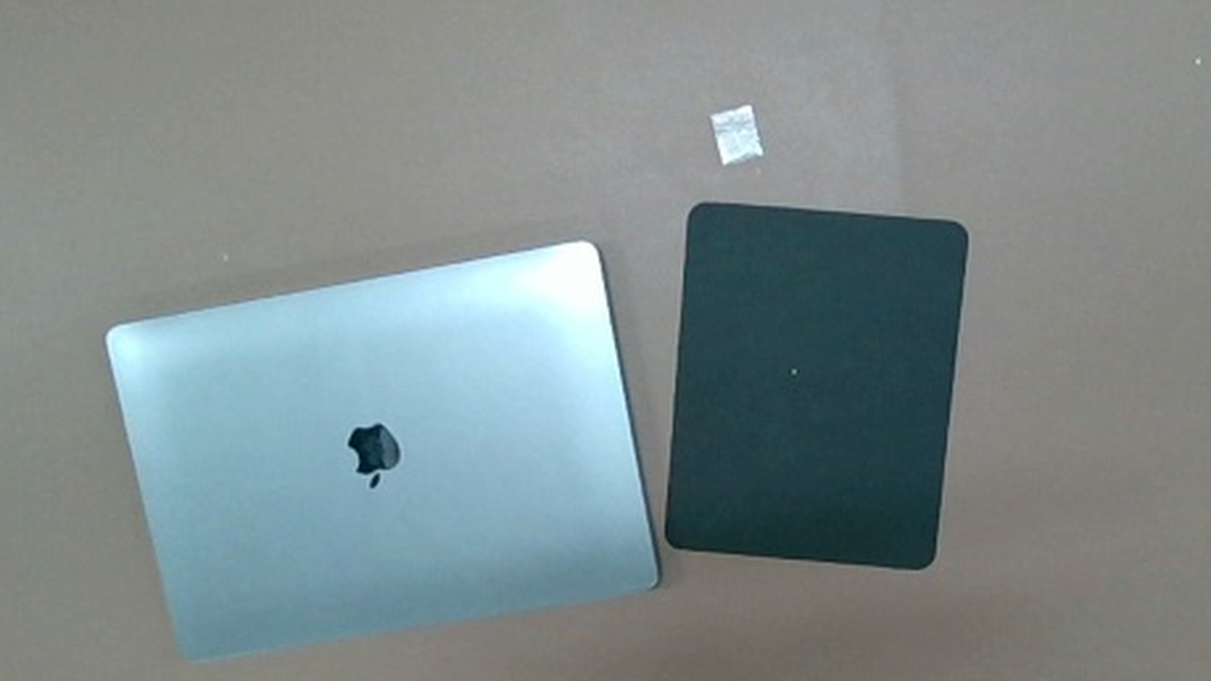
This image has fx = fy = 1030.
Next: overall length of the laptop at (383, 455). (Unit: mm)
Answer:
298mm or so.
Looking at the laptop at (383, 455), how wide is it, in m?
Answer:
0.207m
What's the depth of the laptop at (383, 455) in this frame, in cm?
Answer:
Looks like 60.0cm.
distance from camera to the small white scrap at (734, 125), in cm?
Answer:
58.3cm or so.
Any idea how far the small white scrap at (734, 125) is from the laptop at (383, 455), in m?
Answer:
approx 0.280m
